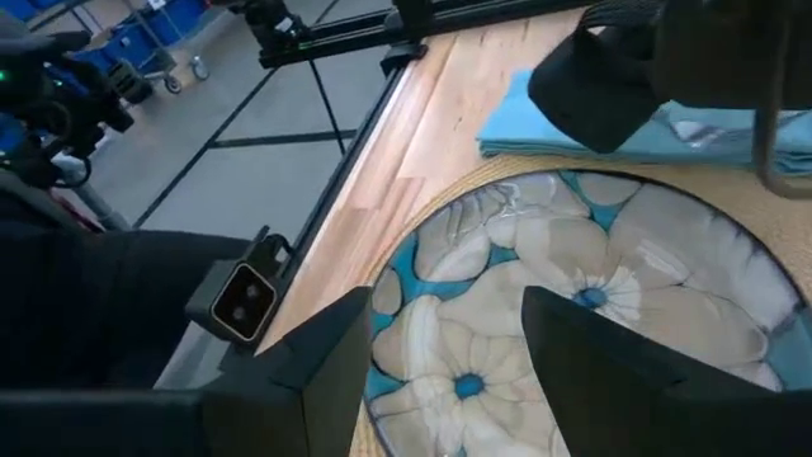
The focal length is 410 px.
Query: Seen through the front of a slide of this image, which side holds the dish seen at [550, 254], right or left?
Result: right
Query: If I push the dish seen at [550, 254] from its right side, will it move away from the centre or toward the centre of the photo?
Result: toward the centre
